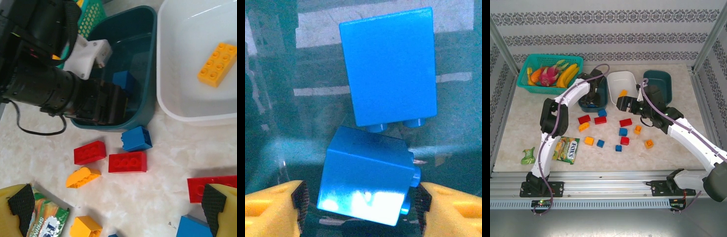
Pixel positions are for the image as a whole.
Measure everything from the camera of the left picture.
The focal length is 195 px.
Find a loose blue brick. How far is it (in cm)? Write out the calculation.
Location: (136, 138)
Edge pixels: (122, 142), (150, 136)
Size in pixels = √((150 − 122)² + (142 − 136)²) = 29 px
Actual size ≈ 4.8 cm
Distance = focal length × actual size ÷ size in pixels = 195 × 4.8 ÷ 29 = 32.3 cm
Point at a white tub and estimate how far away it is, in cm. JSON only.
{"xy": [171, 98], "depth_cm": 31.7}
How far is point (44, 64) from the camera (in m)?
0.219
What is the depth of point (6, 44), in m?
0.180
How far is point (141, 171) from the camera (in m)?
0.315
